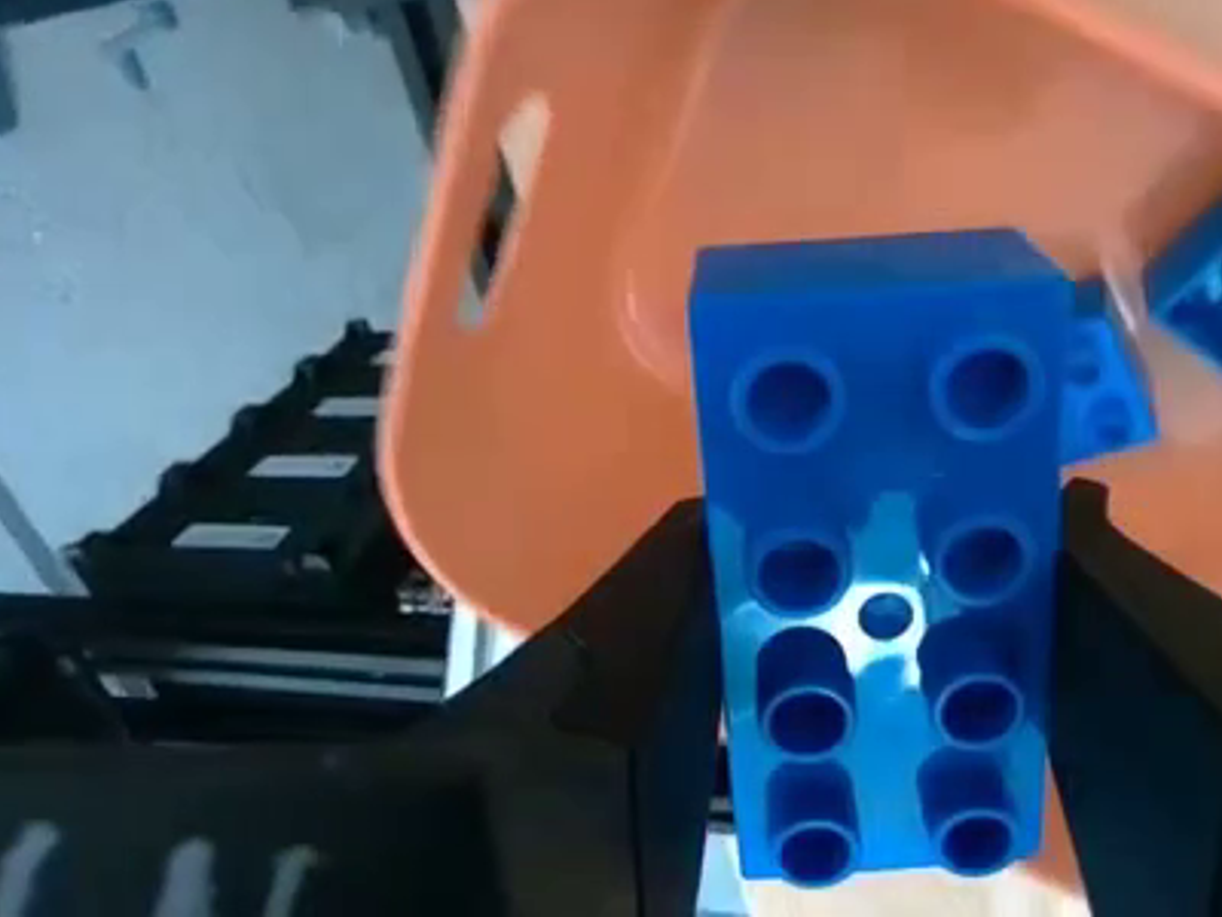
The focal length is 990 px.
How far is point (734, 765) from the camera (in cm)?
8.9
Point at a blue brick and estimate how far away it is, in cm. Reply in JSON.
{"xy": [1107, 395], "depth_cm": 19.5}
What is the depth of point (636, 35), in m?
0.167
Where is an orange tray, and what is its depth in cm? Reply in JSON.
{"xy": [808, 77], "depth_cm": 19.1}
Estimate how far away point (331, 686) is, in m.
0.318
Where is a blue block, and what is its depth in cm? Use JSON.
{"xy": [875, 346], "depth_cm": 7.4}
